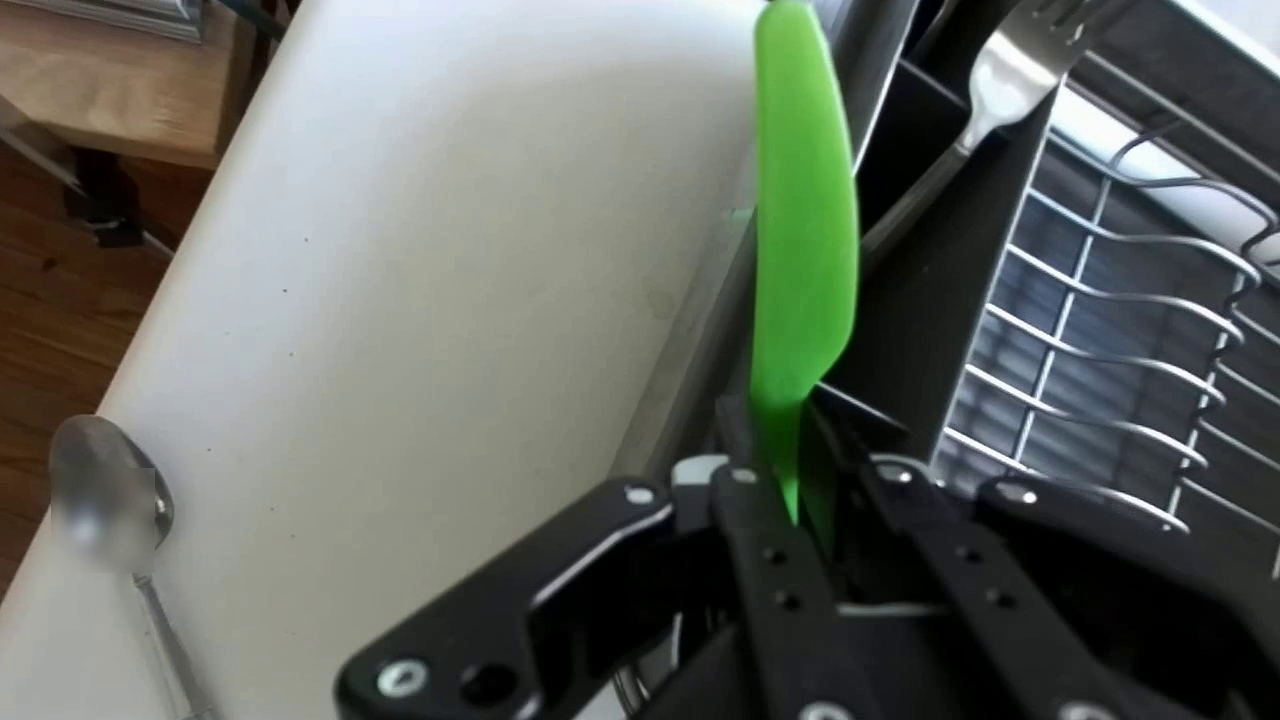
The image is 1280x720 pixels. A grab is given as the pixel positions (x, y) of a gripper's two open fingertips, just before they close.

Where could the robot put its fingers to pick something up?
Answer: [[46, 534], [192, 446]]

